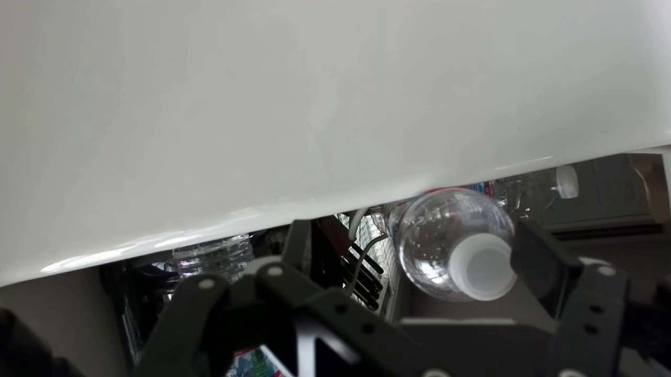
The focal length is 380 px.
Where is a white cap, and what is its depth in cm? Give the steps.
Location: (483, 276)
Edges: (474, 234), (488, 300)
Span in the image = √((488 - 474)² + (300 - 234)²) = 67 px
Physical span ≈ 2.9 cm
Depth = focal length · physical span / span in the image = 380 · 2.9 / 67 = 16.4 cm
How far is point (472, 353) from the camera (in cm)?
8.5
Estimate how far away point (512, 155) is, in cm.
20.3
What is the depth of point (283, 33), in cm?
21.2
